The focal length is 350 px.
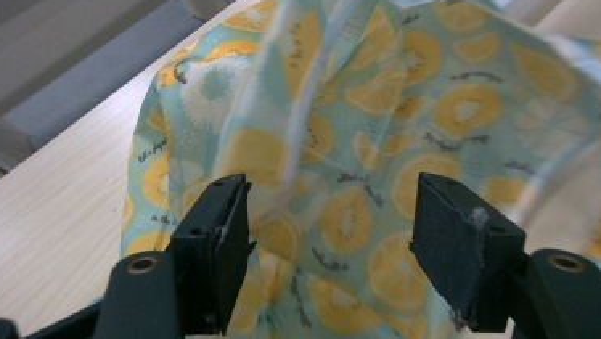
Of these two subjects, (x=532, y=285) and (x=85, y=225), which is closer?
(x=532, y=285)

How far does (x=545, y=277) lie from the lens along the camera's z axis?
0.063 meters

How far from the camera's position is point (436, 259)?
9.4cm

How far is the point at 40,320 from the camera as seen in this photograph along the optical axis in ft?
0.926

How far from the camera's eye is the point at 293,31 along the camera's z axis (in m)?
0.178

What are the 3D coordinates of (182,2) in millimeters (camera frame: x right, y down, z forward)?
(-709, -1006, 2110)

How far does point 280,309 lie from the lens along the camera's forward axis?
208 millimetres

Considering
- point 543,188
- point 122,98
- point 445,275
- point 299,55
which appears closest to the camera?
point 445,275

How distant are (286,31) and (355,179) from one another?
0.111m

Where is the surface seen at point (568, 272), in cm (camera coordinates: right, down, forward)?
(5.0, 1.9, 6.4)

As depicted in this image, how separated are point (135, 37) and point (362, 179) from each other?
222.6 centimetres

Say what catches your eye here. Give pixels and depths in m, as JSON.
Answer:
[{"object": "bag", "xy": [415, 118], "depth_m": 0.261}]

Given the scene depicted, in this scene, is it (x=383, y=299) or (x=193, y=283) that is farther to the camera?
(x=383, y=299)

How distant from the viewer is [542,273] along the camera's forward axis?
64 mm

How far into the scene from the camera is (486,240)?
73mm

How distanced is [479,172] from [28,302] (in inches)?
14.90

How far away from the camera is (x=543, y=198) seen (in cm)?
22.8

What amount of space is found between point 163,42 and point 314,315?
6.756ft
